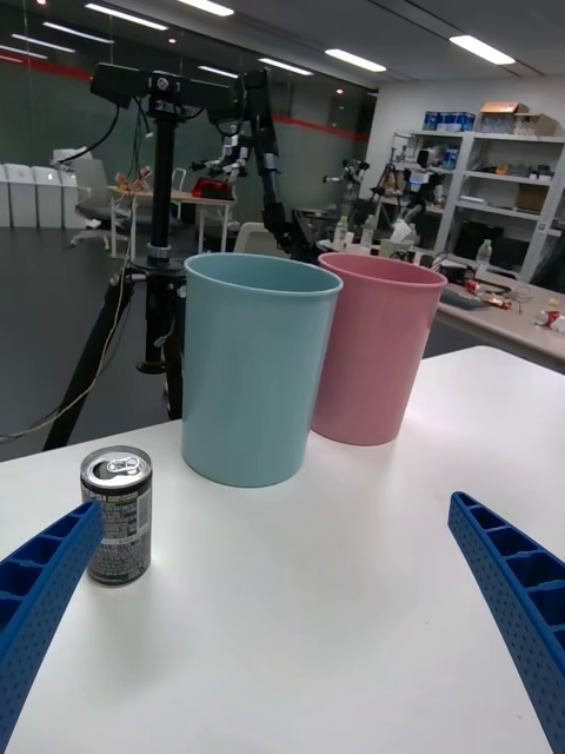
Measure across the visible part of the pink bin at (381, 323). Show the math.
Real size ≈ 26.6 cm
Edges: (348, 443), (385, 259)
Apparent size = √((385 − 348)² + (443 − 259)²) = 188 px
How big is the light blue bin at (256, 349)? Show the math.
Real size ≈ 26.7 cm
Edges: (260, 486), (263, 256)
Apparent size = √((263 − 260)² + (486 − 256)²) = 230 px
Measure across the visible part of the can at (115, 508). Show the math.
Real size ≈ 11.0 cm
Edges: (115, 447), (115, 584)
Apparent size = 584 − 447 = 137 px
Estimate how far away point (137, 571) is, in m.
0.372
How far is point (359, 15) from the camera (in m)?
5.531
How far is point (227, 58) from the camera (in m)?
6.698
